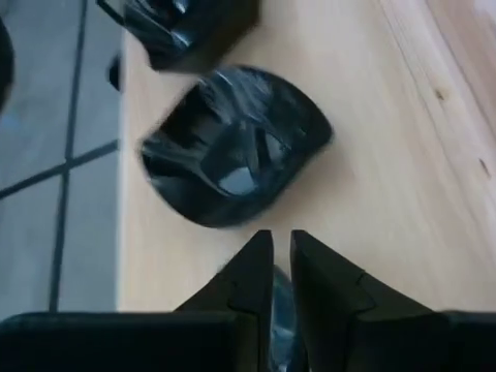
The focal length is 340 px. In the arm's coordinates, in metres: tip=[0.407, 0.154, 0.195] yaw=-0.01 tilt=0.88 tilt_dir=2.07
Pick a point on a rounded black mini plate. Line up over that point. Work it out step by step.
Rounded black mini plate: pixel (235, 147)
Going straight down, the gripper lands at: (336, 270)
Error right in the picture ≈ -0.039 m
Error up in the picture ≈ 0.063 m
Picture right, in the arm's axes = (cos(yaw), sin(yaw)) = (cos(-0.01), sin(-0.01)) = (1.000, -0.010)
Picture up, in the arm's axes = (-sin(yaw), cos(yaw)) = (0.010, 1.000)
Move = error right × picture right + error up × picture up = -0.039 × (1.000, -0.010) + 0.063 × (0.010, 1.000) = (-0.038, 0.063) m
Goal = tip + move = (0.407, 0.154) + (-0.038, 0.063) = (0.369, 0.217) m
Distance to move = √((-0.038)² + 0.063²) = 0.074 m
Lined up to begin with (within 0.02 m)? 0.074 ≥ 0.02, so no
